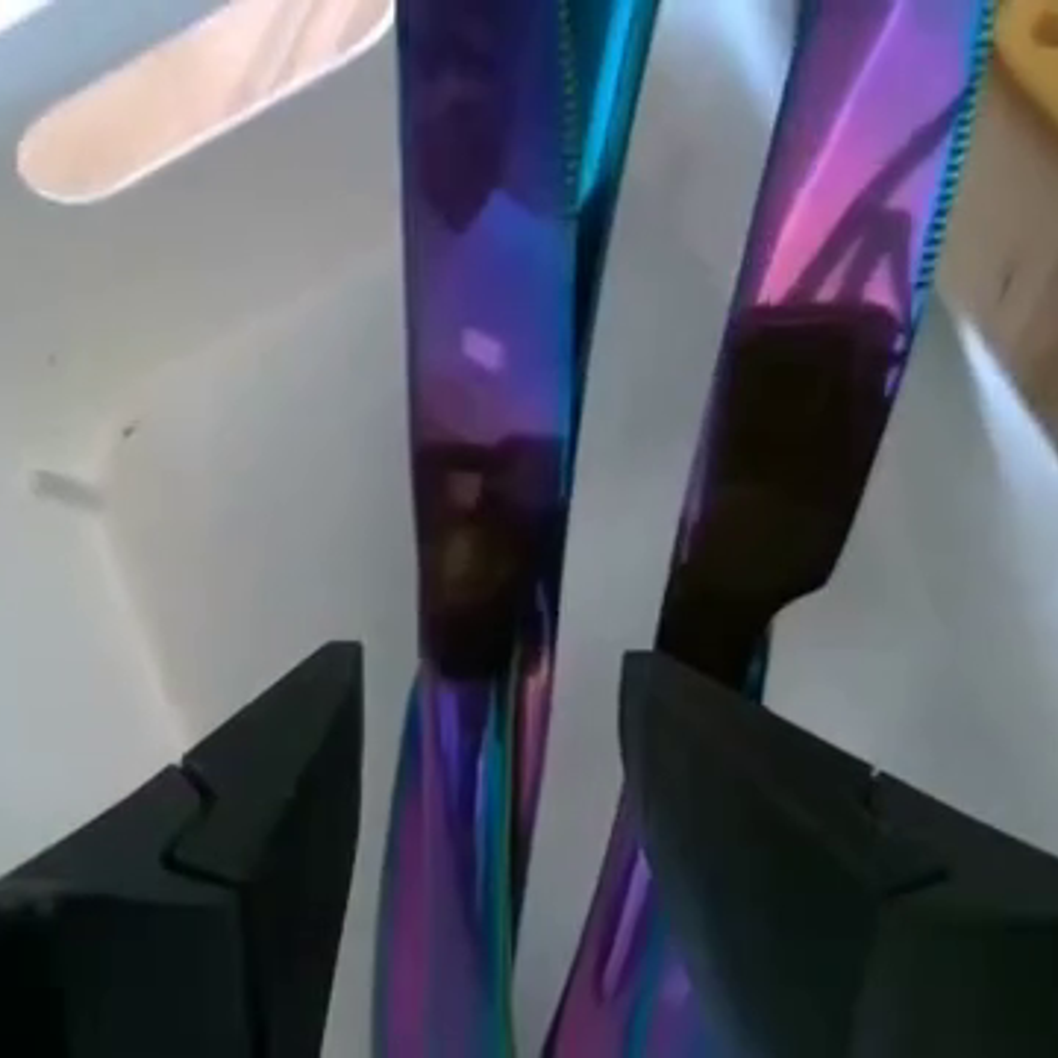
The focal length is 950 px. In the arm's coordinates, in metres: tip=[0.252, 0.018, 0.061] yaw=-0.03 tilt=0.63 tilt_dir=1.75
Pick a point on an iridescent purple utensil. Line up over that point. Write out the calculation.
Iridescent purple utensil: at (465, 383)
Going straight down, the gripper lands at: (492, 709)
Gap right in the picture: about 0.000 m
Gap up in the picture: about 0.035 m
Picture right, in the arm's axes = (cos(yaw), sin(yaw)) = (cos(-0.03), sin(-0.03)) = (1.000, -0.030)
Picture up, in the arm's axes = (-sin(yaw), cos(yaw)) = (0.030, 1.000)
Move = gap right * picture right + gap up * picture up = 0.000 * (1.000, -0.030) + 0.035 * (0.030, 1.000) = (0.001, 0.035) m
Target = tip + move = (0.252, 0.018) + (0.001, 0.035) = (0.253, 0.053) m
Length of the move = sqrt(0.001^2 + 0.035^2) = 0.035 m
Already lined up (within 0.02 m)? 0.035 >= 0.02, so no
